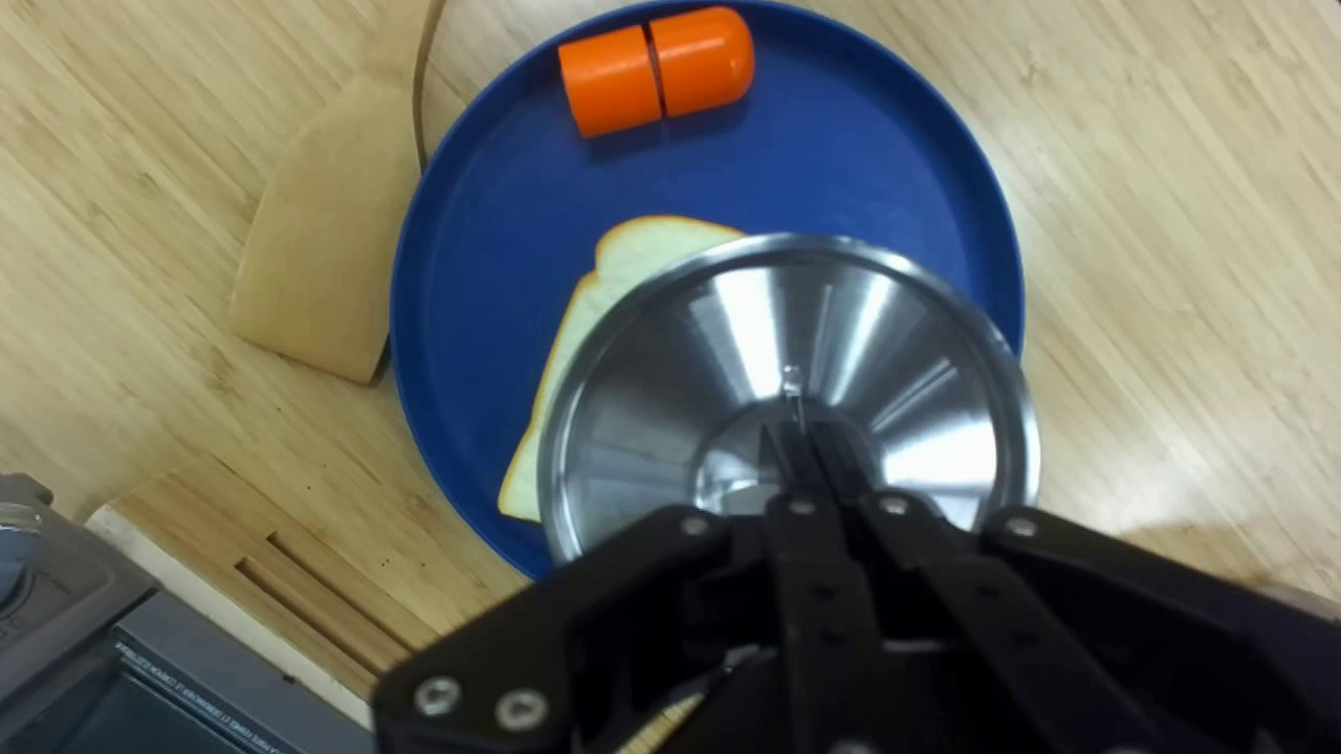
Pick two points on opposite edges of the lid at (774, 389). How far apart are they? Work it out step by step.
Physical size: about 11.1 cm
Opposite edges: (544, 409), (1019, 369)
Size in the image = sqrt((1019 - 544)^2 + (409 - 369)^2) = 477 px
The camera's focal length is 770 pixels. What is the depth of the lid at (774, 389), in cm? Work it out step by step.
Depth = focal length * physical size / size in the image = 770 * 11.1 / 477 = 17.9 cm
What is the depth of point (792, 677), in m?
0.08
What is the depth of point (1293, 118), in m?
0.31
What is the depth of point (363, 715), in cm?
8.0
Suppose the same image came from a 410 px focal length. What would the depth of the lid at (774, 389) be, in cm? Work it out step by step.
Depth = focal length * physical size / size in the image = 410 * 11.1 / 477 = 9.5 cm
